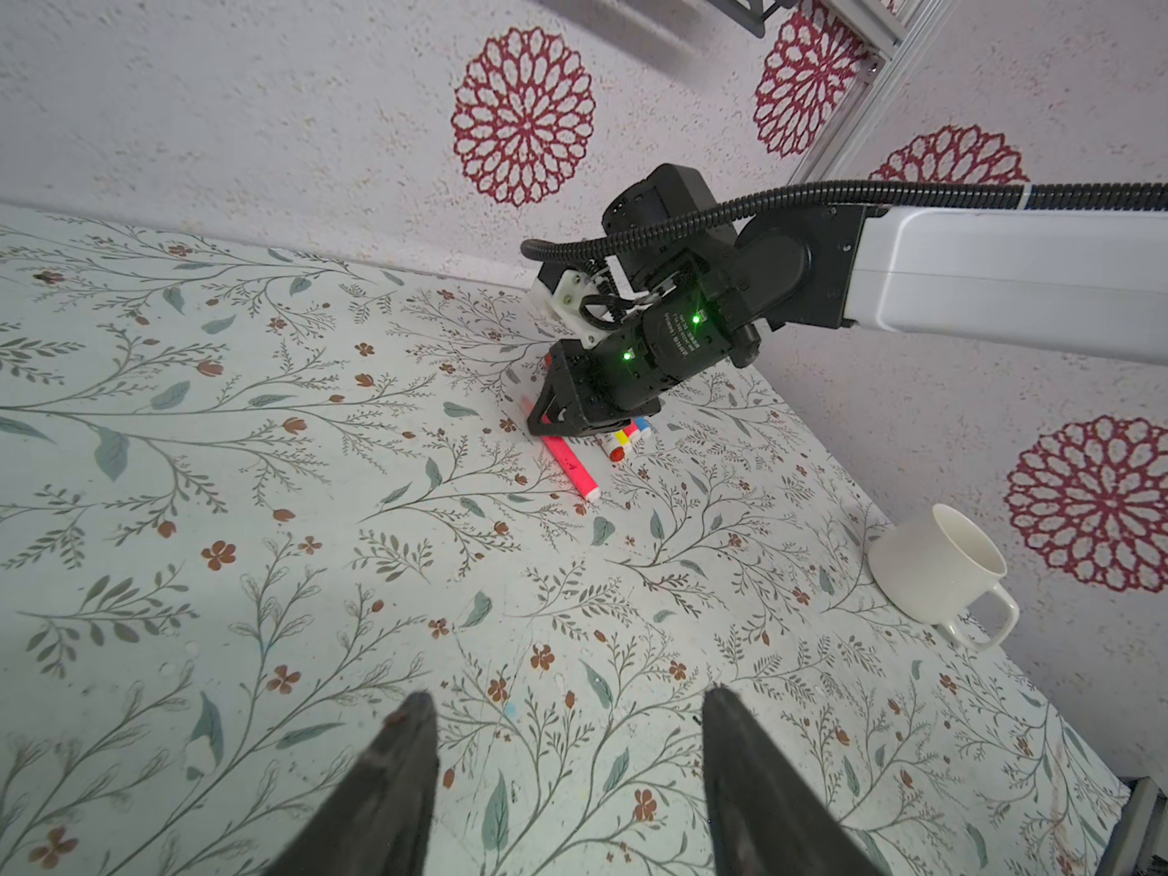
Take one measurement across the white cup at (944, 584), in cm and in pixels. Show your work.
True size ~ 11.0 cm
Opposite edges: (911, 617), (990, 539)
Size in the image = sqrt((990 - 911)**2 + (617 - 539)**2) = 111 px
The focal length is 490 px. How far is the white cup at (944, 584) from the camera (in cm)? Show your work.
Distance = focal length * true size / size in the image = 490 * 11.0 / 111 = 48.6 cm
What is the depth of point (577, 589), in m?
0.366
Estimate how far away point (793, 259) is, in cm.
25.7
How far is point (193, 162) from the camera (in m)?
0.452
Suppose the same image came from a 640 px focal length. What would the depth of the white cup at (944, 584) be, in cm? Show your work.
Distance = focal length * true size / size in the image = 640 * 11.0 / 111 = 63.4 cm
